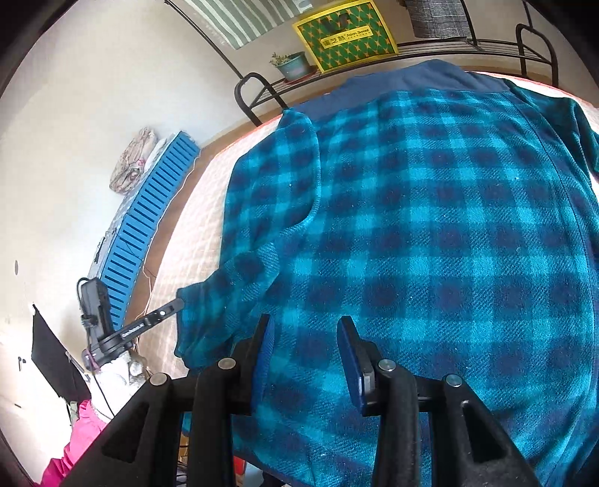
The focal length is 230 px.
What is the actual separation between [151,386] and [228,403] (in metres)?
0.031

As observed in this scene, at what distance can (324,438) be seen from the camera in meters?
0.140

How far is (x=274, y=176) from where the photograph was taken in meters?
0.318

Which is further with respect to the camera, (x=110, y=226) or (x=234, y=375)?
(x=110, y=226)

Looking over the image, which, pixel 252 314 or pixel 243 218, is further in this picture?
pixel 243 218

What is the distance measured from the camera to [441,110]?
0.711 ft

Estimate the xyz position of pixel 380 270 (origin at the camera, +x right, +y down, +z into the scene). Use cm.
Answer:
(6.5, 1.0, 18.5)

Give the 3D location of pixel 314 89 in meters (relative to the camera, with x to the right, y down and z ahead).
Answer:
(0.070, -1.002, 1.096)

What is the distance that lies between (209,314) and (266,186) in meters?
0.194

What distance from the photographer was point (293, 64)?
2.413ft

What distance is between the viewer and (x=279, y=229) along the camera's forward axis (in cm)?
27.0

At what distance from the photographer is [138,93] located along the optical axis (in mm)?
1184

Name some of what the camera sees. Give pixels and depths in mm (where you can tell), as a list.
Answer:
- yellow-green box (344, 34)
- blue slatted crate (145, 224): 1468 mm
- potted plant (293, 66): 741 mm
- black metal rack (247, 94): 1229 mm
- large blue-and-navy checked fleece shirt (430, 224): 174 mm

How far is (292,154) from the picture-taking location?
1.040 feet

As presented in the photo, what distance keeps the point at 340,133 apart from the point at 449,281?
0.250 metres

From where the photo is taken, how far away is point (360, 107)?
0.301 meters

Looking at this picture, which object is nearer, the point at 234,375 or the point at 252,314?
the point at 234,375

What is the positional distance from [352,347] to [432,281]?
0.362ft
